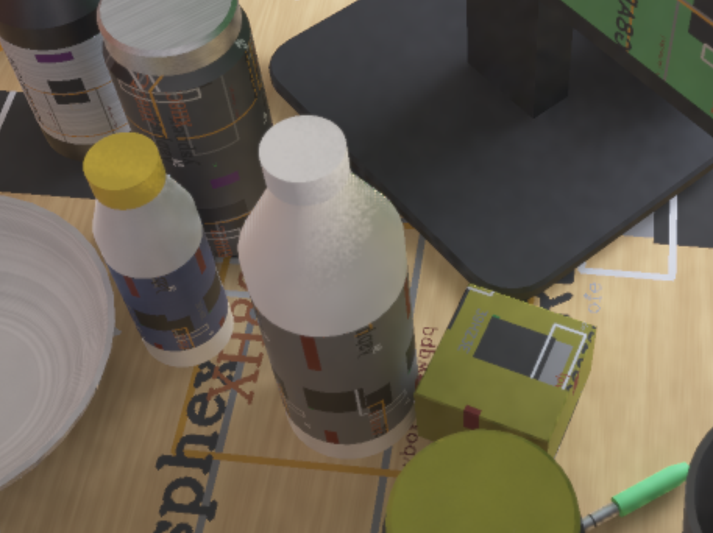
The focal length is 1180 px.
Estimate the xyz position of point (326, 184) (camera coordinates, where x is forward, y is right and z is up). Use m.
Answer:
(0.405, -0.010, 0.028)

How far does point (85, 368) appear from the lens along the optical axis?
556mm

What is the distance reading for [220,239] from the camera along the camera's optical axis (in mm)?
590

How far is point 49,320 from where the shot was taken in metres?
0.586

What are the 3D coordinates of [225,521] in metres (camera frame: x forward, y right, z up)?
(0.528, -0.057, -0.112)

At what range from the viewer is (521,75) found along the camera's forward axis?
615 mm

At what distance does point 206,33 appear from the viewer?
49.3 centimetres

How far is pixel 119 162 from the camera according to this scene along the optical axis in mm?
482

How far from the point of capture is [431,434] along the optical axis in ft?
1.749

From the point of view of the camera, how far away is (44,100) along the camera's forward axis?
0.618 m

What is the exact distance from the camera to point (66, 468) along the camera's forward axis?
1.806ft

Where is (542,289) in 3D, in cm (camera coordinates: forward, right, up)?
(57.5, 9.1, -1.1)
